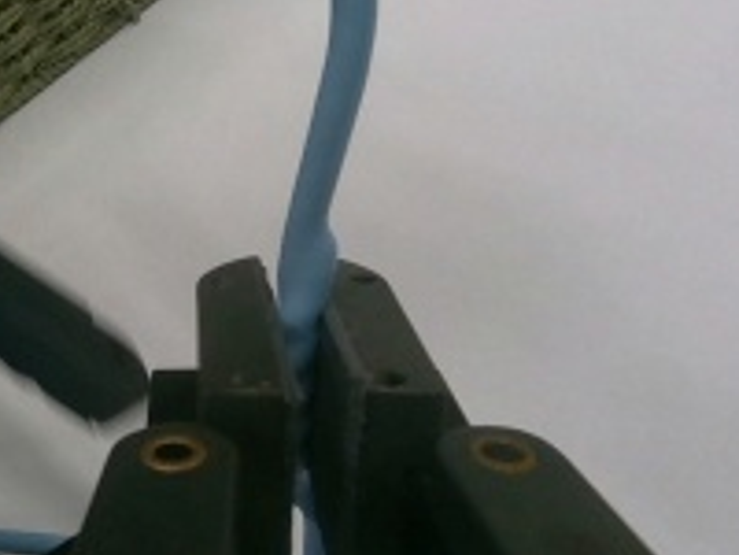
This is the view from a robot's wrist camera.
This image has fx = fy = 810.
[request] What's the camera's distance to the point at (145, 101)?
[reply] 11.6 in
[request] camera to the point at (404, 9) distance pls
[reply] 12.1 in
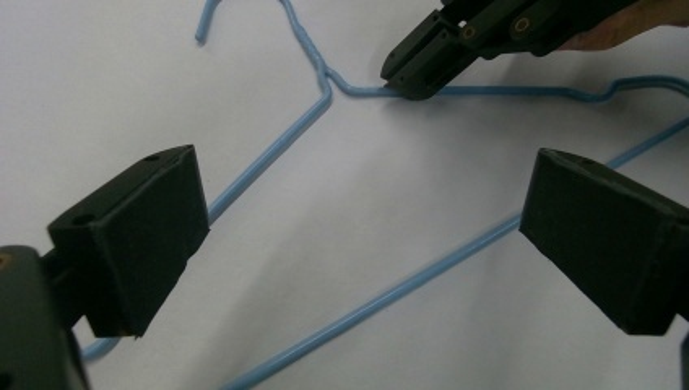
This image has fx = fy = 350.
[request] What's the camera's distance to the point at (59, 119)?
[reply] 6.4 in
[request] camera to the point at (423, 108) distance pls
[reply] 7.5 in
